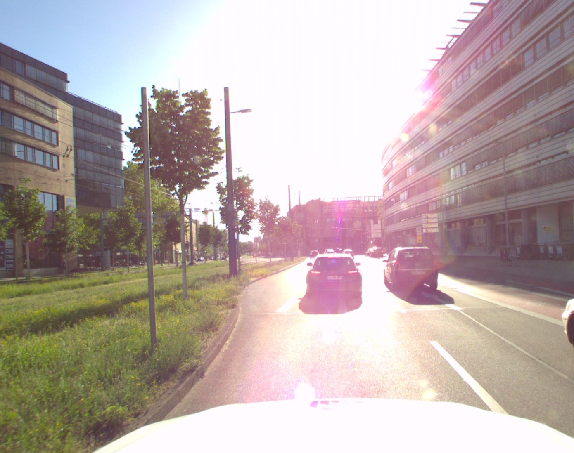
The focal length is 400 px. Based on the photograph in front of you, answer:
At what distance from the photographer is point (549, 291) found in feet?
40.9

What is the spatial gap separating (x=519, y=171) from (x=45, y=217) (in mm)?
34853

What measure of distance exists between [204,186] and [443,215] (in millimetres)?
41756

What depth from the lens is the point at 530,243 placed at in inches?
1200

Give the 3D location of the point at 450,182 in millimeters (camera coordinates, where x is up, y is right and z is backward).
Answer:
(5117, 19535, -45551)

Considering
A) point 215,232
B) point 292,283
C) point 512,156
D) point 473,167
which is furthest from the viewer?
point 215,232

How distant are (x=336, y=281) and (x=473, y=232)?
3633 centimetres

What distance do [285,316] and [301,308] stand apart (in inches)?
51.6

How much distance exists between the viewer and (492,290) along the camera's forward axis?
44.1ft

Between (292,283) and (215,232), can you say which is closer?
(292,283)

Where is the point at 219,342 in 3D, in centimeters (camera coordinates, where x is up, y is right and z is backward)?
(-180, -102, -638)

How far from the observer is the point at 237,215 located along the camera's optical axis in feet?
78.1

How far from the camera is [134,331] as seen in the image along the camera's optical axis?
7461mm

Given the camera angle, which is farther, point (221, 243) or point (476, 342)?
point (221, 243)

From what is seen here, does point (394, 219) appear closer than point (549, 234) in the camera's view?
No

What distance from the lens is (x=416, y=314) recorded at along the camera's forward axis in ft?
29.5

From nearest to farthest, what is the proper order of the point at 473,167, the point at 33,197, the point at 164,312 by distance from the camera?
the point at 164,312 → the point at 33,197 → the point at 473,167

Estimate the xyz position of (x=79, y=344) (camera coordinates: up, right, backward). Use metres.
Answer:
(-1.84, -3.20, -6.67)

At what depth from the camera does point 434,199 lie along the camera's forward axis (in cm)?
5071

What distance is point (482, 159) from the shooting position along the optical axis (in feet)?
126

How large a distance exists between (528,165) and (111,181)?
63.5m

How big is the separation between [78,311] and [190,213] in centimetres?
4314

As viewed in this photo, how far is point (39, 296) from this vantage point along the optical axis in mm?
21039
